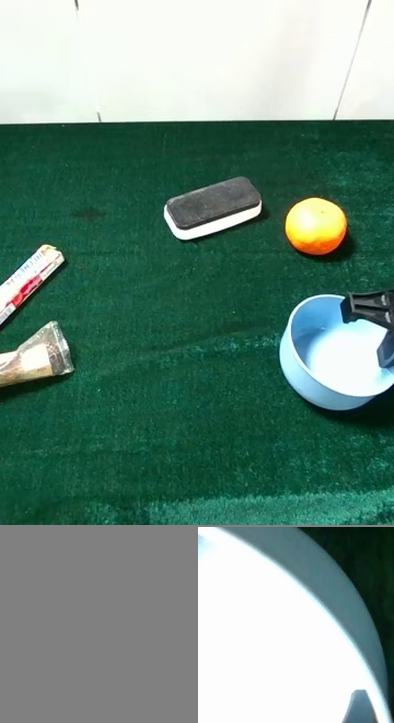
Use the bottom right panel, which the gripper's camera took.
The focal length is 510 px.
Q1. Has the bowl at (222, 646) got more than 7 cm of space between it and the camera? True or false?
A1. true

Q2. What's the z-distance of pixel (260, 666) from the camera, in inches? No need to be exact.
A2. 6 in

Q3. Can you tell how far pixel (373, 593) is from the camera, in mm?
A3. 143 mm

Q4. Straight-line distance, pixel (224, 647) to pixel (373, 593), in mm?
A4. 47 mm

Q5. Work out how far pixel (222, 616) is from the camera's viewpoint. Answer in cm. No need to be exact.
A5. 15 cm

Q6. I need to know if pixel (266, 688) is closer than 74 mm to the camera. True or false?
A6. false

